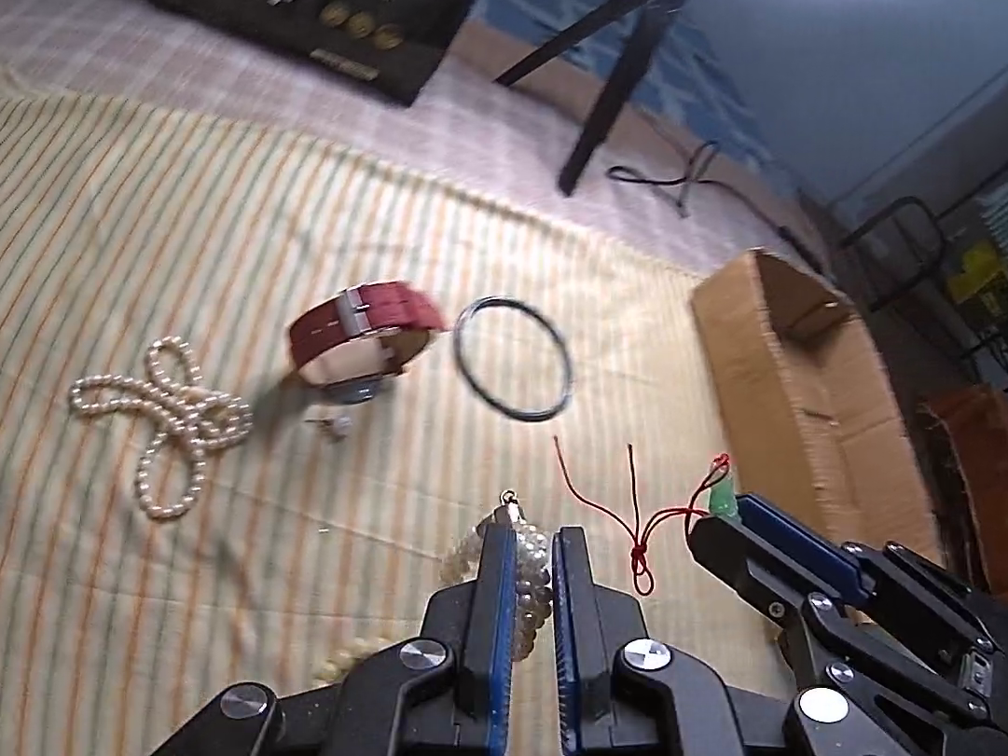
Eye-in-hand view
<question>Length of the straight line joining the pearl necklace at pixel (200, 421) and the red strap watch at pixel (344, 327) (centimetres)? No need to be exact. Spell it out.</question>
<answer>Seven centimetres.</answer>
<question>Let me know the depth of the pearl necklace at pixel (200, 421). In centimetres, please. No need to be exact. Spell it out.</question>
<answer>Nineteen centimetres.</answer>
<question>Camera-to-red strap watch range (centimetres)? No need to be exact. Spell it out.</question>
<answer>Nineteen centimetres.</answer>
